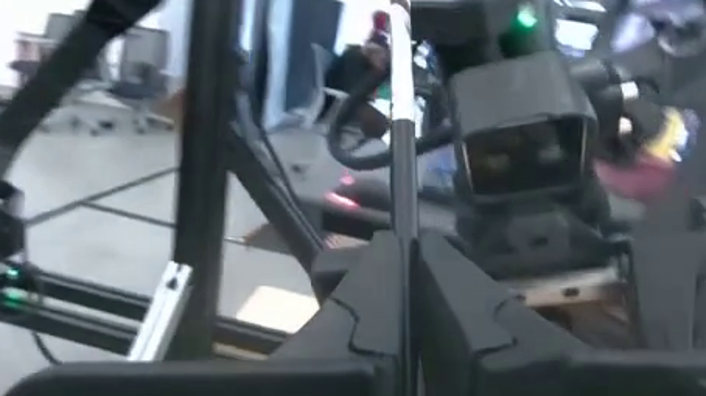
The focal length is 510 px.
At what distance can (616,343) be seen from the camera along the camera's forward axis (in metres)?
0.196

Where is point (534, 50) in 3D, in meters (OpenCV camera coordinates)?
(0.085, -0.069, 0.232)

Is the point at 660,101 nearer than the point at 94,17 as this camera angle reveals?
Yes

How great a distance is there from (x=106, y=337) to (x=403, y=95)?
45.7 cm

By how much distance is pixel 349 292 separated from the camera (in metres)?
0.077

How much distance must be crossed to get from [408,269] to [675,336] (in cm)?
12.6

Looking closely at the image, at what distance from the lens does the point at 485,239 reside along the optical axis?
20.7 centimetres

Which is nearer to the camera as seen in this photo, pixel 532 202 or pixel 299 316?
pixel 532 202

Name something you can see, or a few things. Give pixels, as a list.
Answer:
- brush (397, 121)

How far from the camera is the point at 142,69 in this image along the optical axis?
4.276 m

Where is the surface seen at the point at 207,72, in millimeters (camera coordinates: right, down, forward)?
(-112, -97, 385)

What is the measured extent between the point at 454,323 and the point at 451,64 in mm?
186

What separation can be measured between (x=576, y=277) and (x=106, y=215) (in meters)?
3.016

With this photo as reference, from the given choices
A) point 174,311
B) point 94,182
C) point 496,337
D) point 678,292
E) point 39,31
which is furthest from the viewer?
point 39,31

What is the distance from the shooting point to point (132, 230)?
2.689 m

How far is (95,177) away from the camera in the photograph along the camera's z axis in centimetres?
333.8

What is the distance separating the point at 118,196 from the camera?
3114mm

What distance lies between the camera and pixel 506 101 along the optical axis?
0.615ft
